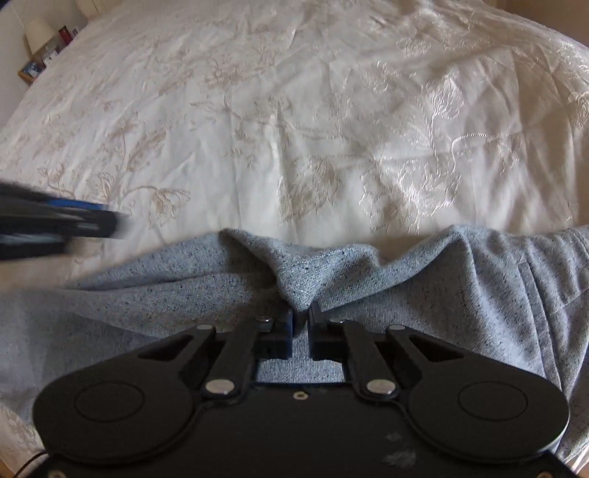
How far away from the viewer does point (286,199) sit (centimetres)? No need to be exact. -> 23 cm
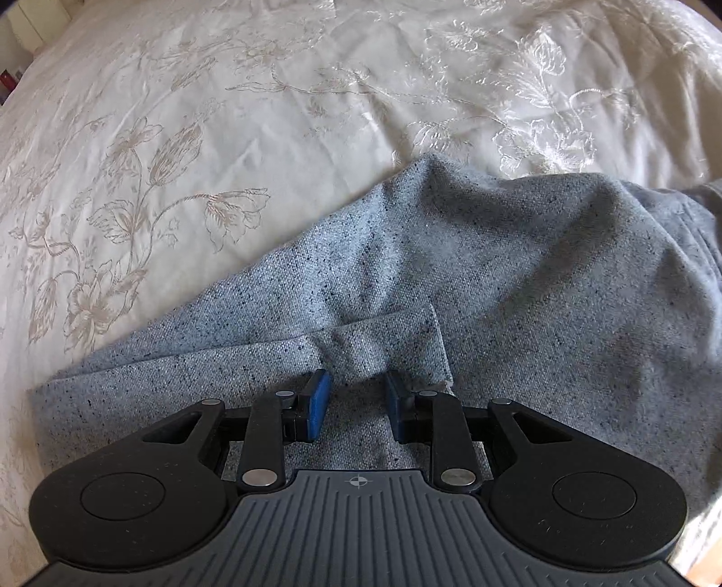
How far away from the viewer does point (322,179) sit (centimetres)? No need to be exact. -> 19 cm
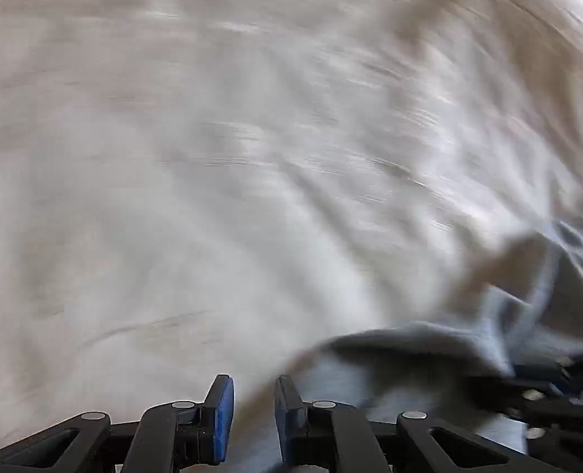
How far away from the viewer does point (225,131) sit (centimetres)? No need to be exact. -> 27 cm
